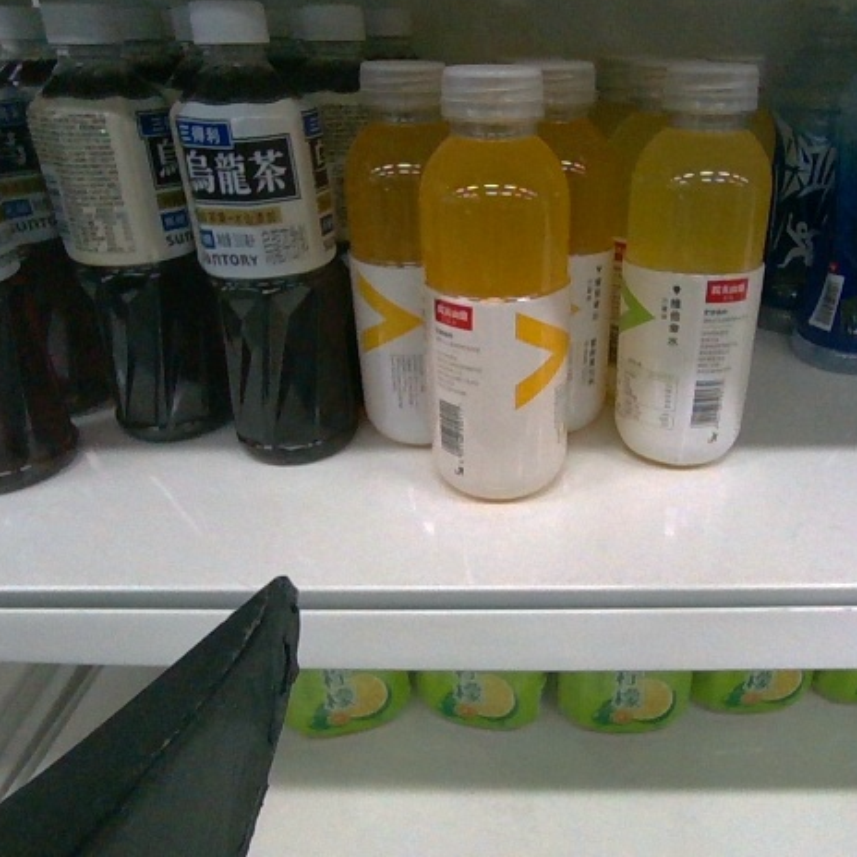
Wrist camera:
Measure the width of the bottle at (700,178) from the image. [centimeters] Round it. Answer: Around 6 cm
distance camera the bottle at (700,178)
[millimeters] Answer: Around 308 mm
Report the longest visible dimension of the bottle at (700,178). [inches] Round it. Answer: Around 7 in
